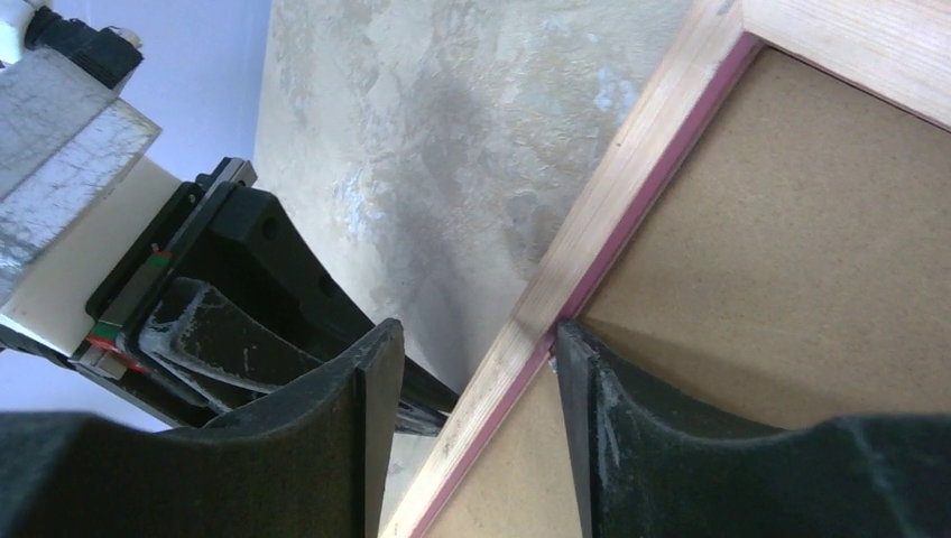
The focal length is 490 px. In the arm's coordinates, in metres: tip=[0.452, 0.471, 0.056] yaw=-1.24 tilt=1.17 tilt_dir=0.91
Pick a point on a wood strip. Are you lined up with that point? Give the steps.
Wood strip: pixel (708, 39)
Going straight down, the gripper lands at: (534, 321)
Error right in the image ≈ 0.060 m
Error up in the image ≈ 0.073 m
Image right, in the arm's axes = (cos(yaw), sin(yaw)) = (cos(-1.24), sin(-1.24)) = (0.325, -0.946)
Image up, in the arm's axes = (-sin(yaw), cos(yaw)) = (0.946, 0.325)
Move = error right × image right + error up × image up = 0.060 × (0.325, -0.946) + 0.073 × (0.946, 0.325) = (0.089, -0.033) m
New position = tip + move = (0.452, 0.471) + (0.089, -0.033) = (0.541, 0.438) m
Distance to move = √(0.089² + (-0.033)²) = 0.095 m
Lined up (within 0.02 m)? 0.095 ≥ 0.02, so no
